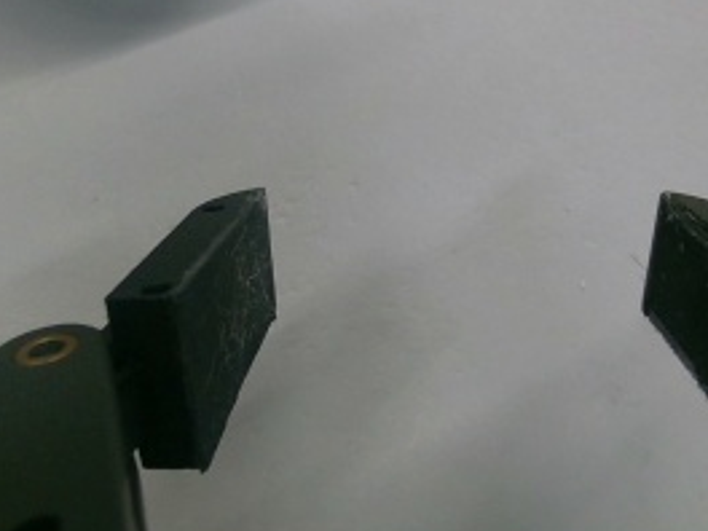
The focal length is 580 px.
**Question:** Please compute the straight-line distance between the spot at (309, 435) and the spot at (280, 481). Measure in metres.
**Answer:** Estimated: 0.010 metres.

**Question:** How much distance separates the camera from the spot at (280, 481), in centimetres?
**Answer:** Estimated at 12.2 centimetres.

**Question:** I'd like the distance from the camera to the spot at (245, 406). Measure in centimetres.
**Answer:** Depth: 12.7 centimetres.

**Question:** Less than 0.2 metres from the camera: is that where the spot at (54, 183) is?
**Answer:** Yes

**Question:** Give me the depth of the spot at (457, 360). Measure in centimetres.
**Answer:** Maybe 13.3 centimetres.

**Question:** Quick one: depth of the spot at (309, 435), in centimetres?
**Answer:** Maybe 12.6 centimetres.

